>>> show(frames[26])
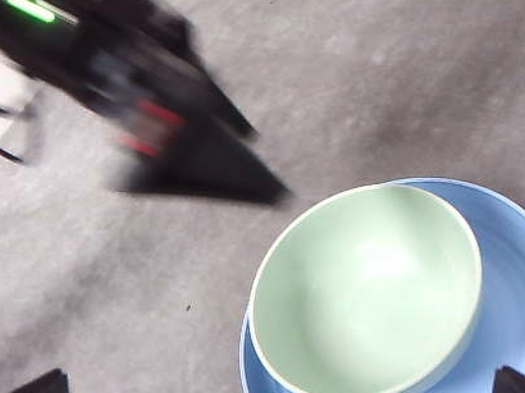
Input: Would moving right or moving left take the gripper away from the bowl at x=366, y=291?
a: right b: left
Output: b
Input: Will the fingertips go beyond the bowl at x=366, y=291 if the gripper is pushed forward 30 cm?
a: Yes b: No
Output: a
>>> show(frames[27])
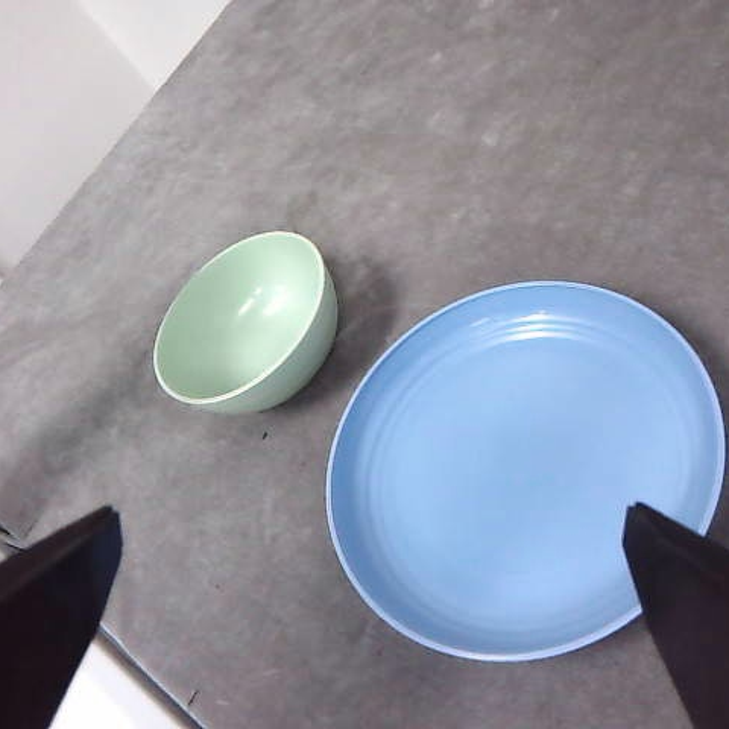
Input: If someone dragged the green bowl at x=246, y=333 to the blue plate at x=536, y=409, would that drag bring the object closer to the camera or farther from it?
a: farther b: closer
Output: b
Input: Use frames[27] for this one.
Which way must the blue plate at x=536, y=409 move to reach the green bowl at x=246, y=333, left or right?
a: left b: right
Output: a
